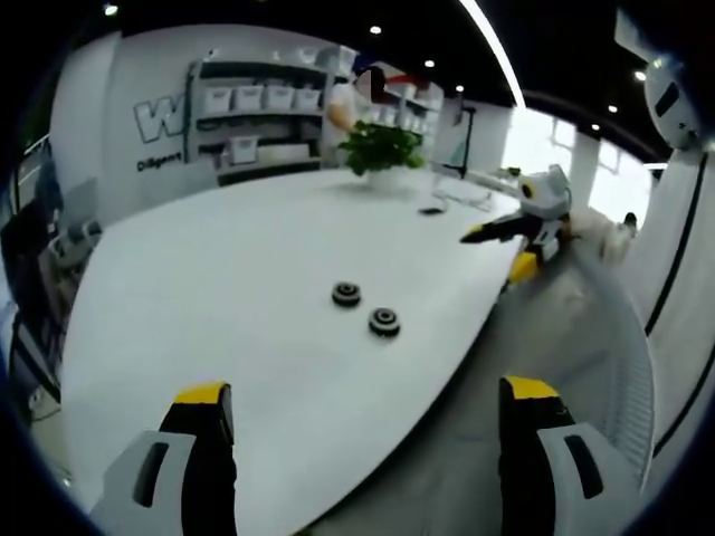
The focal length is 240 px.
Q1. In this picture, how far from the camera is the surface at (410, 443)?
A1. 19.3 centimeters.

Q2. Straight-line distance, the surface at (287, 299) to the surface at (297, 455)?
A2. They're about 23.0 centimeters apart.

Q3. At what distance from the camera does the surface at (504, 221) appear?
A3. Roughly 32.3 centimeters from the viewpoint.

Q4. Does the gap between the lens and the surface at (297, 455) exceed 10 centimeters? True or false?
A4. True

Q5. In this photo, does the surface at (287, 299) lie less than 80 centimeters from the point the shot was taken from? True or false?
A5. True

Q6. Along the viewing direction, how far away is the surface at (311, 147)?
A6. The depth is 270.9 centimeters.

